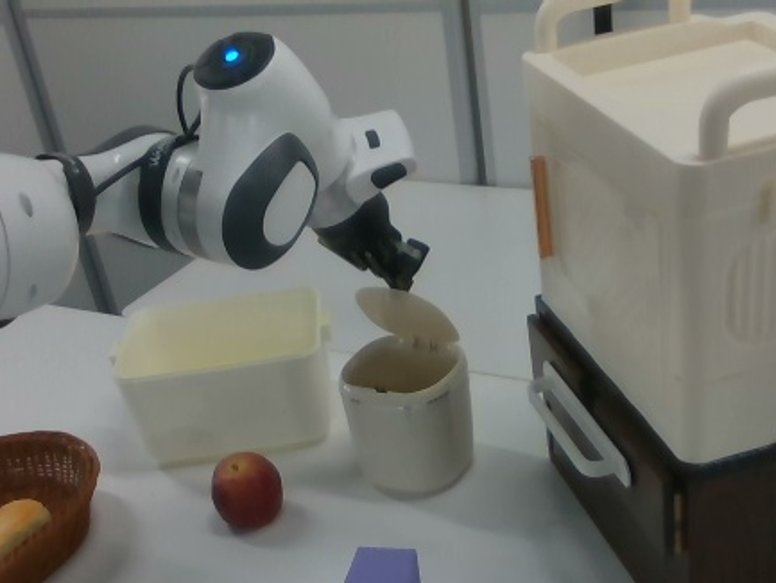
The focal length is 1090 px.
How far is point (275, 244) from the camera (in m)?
0.88
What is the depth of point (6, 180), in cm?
66.6
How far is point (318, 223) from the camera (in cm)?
98.2
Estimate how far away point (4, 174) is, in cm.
66.8
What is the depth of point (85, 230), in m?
0.87
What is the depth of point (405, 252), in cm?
105.3
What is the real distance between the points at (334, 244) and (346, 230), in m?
0.03
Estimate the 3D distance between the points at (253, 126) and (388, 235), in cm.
22.0
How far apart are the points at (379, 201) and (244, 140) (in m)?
0.19
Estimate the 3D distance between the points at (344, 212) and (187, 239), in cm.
15.9
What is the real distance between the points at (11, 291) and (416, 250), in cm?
46.2
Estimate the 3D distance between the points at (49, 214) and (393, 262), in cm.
46.3
